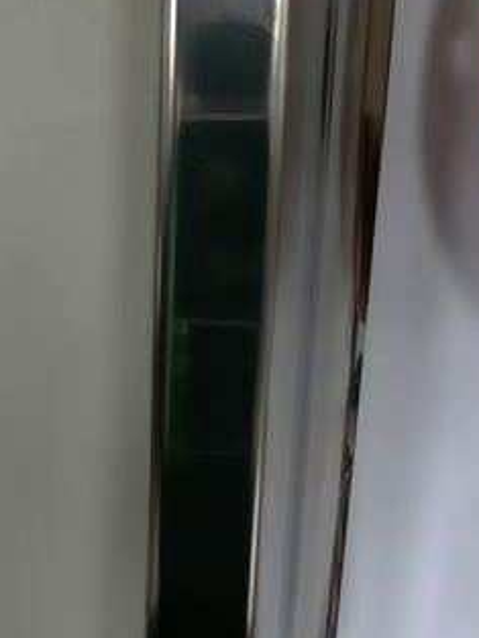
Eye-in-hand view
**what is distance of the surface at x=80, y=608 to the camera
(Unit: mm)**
~121 mm

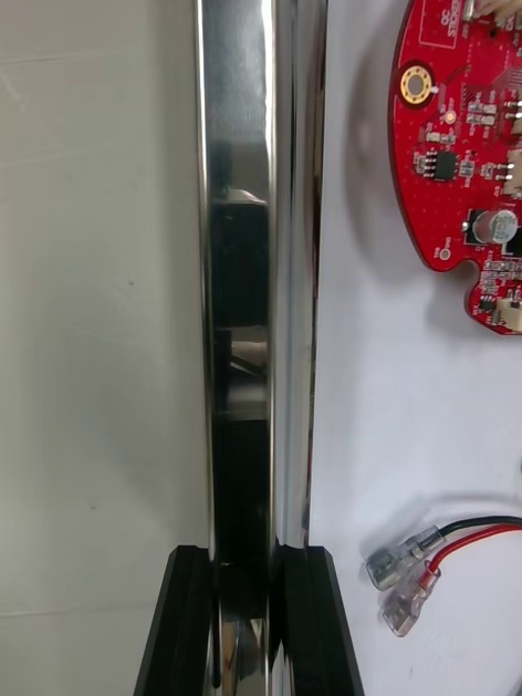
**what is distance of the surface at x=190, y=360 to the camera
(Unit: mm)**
~99 mm

